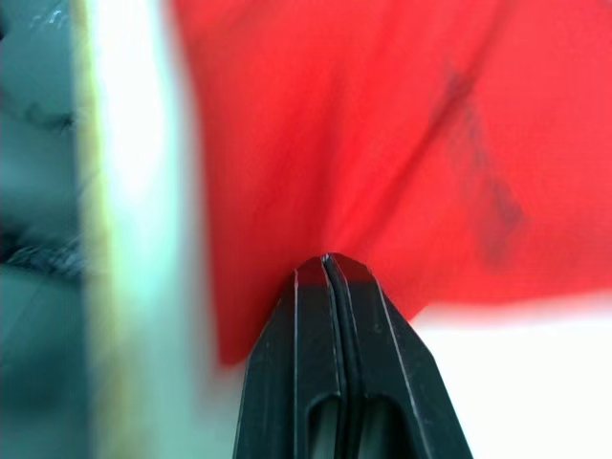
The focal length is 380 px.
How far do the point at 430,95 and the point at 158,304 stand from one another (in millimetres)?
93

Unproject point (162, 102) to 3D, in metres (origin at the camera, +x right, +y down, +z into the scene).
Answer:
(-0.041, -0.035, 0.105)

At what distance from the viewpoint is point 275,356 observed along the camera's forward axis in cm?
6.2

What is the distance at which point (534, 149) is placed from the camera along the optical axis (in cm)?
10.8

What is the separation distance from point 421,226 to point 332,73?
48mm

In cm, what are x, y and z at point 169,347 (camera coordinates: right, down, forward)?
(-3.2, 2.8, 8.7)

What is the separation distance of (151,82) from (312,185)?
5.7cm

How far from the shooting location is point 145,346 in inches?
3.43

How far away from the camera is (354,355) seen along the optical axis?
2.43 inches

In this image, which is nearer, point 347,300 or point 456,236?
point 347,300

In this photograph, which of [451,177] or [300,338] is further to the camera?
[451,177]

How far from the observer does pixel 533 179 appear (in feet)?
0.35

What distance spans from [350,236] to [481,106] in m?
0.06

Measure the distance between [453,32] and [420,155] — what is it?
43mm

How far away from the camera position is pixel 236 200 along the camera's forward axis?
0.09 metres

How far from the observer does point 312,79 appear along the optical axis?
98mm

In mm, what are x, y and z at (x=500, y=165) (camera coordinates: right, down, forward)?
(55, -17, 106)

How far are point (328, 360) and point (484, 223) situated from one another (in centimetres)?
6.5

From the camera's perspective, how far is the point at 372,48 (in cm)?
10.5

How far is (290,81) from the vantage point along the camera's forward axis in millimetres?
97
